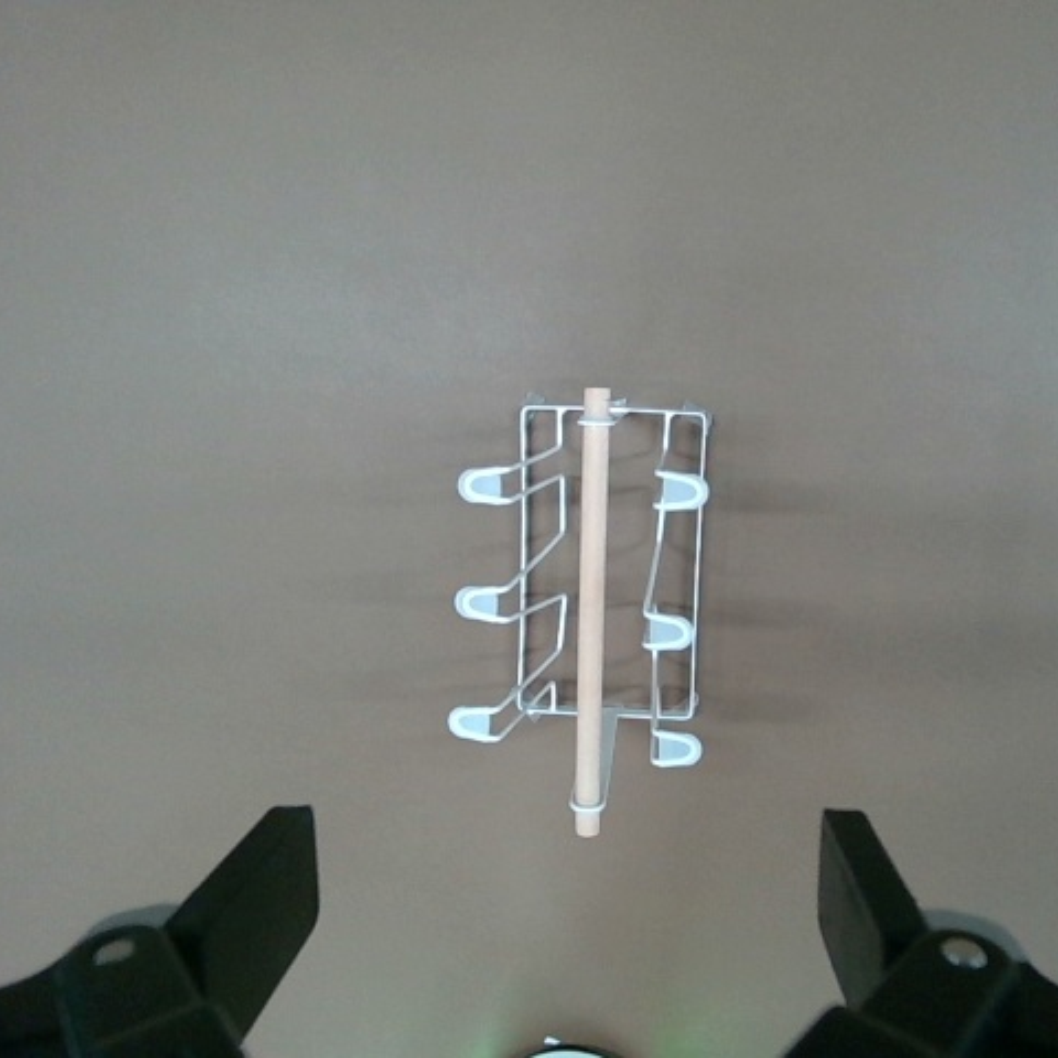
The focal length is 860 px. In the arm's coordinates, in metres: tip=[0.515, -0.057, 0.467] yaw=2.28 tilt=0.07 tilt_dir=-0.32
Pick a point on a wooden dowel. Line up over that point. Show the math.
Wooden dowel: at (598, 397)
Spot straight below the gripper: (645, 544)
Error right in the picture ≈ -0.017 m
Error up in the picture ≈ 0.100 m
Picture right, in the arm's axes = (cos(yaw), sin(yaw)) = (cos(2.28), sin(2.28)) = (-0.651, 0.759)
Picture up, in the arm's axes = (-sin(yaw), cos(yaw)) = (-0.759, -0.651)
Move = error right × picture right + error up × picture up = -0.017 × (-0.651, 0.759) + 0.100 × (-0.759, -0.651) = (-0.065, -0.078) m
Target = tip + move = (0.515, -0.057) + (-0.065, -0.078) = (0.450, -0.135) m
Distance to move = √((-0.065)² + (-0.078)²) = 0.102 m
Already lined up (within 0.02 m)? 0.102 ≥ 0.02, so no
